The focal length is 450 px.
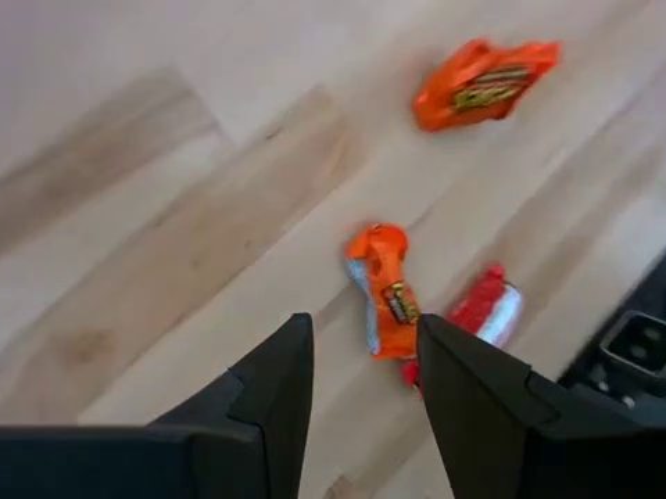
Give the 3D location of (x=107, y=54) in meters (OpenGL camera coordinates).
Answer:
(-0.081, 0.070, -0.160)

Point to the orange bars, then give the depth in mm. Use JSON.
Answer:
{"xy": [385, 289], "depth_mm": 216}

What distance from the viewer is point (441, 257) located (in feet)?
0.842

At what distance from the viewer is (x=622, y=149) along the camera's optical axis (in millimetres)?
312

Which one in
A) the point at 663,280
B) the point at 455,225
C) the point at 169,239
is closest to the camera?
the point at 169,239

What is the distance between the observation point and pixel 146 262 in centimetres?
18.2

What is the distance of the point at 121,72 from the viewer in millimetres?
163

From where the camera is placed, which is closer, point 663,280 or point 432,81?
point 432,81

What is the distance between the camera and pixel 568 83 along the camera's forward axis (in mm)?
273

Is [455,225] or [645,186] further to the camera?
[645,186]

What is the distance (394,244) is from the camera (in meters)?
0.217

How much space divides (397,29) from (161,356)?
18.4 centimetres

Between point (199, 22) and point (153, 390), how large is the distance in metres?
0.154

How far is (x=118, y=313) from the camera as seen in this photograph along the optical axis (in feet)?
0.597

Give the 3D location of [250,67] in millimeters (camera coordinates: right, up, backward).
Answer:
(-34, 75, -184)

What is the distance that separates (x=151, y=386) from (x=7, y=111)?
0.120 metres

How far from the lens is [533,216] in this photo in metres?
0.286

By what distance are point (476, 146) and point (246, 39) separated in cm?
13.7
